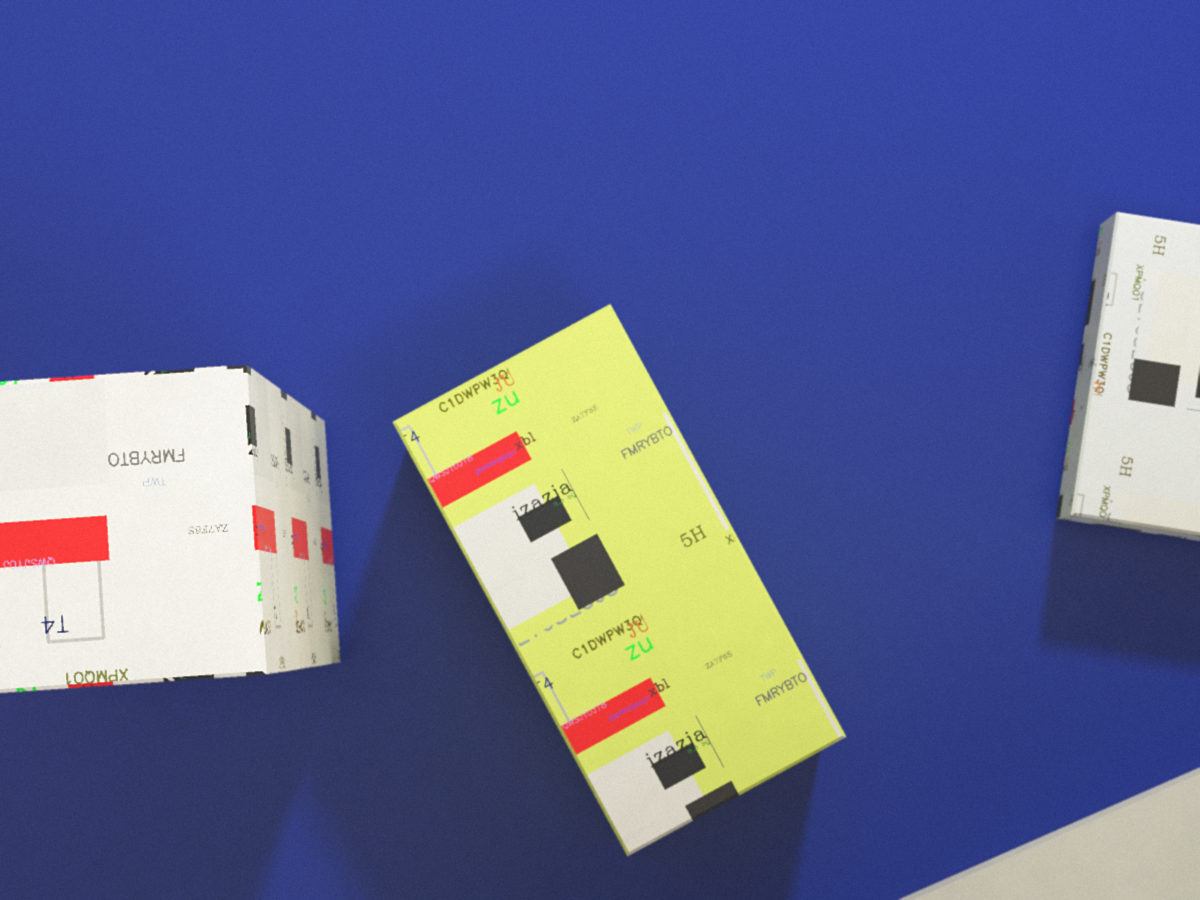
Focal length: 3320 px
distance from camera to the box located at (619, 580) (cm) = 83.2
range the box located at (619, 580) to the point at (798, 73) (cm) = 16.8
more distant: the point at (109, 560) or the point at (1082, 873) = point at (1082, 873)
